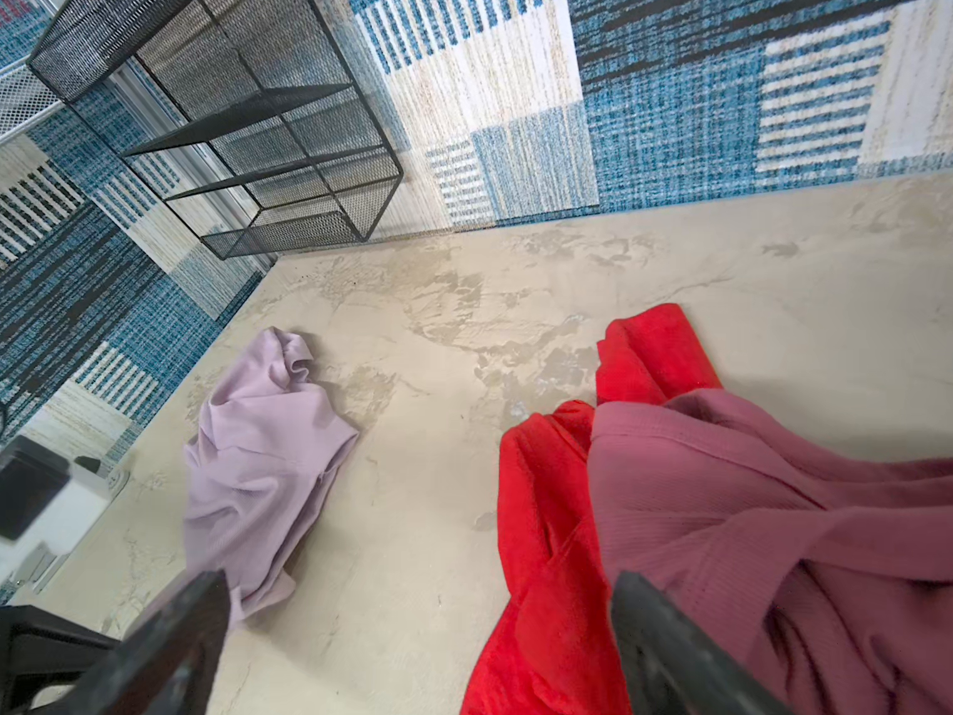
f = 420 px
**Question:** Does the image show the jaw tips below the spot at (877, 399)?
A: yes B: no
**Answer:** A

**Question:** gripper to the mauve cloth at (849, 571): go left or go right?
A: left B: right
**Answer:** B

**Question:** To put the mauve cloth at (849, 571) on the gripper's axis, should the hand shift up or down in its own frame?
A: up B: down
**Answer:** B

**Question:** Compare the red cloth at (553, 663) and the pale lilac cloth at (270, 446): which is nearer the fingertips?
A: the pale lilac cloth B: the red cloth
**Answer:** B

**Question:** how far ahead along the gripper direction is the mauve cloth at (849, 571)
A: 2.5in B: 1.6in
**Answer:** B

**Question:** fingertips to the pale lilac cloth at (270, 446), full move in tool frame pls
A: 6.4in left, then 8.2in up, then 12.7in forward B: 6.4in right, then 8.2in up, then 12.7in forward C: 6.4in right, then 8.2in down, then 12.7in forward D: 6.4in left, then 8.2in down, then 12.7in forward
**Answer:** D

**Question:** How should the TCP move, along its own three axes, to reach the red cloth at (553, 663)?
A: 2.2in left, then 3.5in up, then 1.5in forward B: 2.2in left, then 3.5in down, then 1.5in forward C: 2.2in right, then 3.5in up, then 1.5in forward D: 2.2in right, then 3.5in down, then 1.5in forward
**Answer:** D

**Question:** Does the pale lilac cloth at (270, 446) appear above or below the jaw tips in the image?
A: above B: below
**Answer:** A

